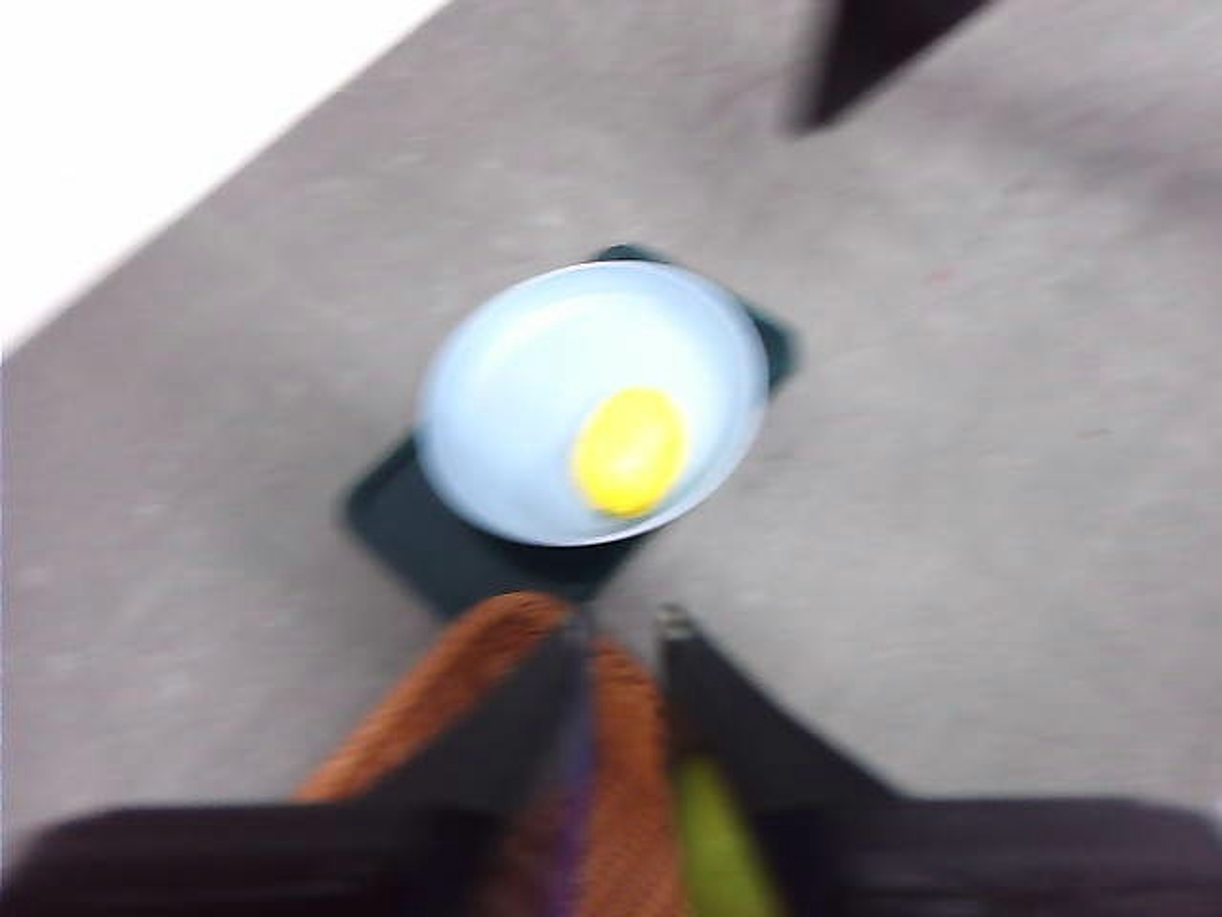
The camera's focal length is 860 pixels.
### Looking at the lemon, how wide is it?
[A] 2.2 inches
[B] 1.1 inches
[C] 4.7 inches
A

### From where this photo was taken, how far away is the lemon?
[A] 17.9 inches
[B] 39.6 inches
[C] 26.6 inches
A

